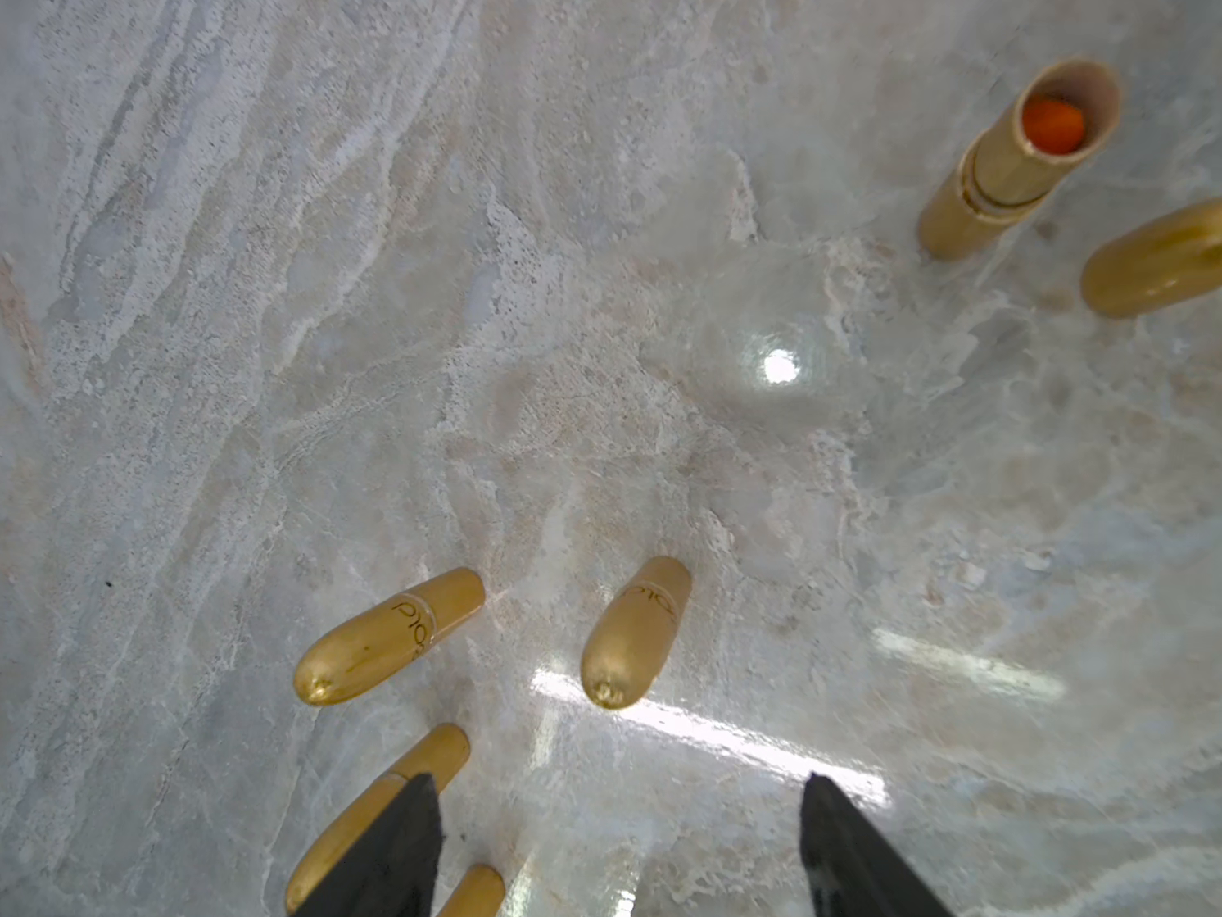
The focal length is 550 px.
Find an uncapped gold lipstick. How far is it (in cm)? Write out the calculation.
Position in the image: (1016, 159)
Edges: (986, 130), (1049, 193)
Size in the image = sqrt((1049 - 986)**2 + (193 - 130)**2) = 89 px
True size ~ 1.7 cm
Depth = focal length * true size / size in the image = 550 * 1.7 / 89 = 10.5 cm
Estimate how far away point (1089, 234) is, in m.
0.146
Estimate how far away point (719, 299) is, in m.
0.171
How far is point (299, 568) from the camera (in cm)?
22.2
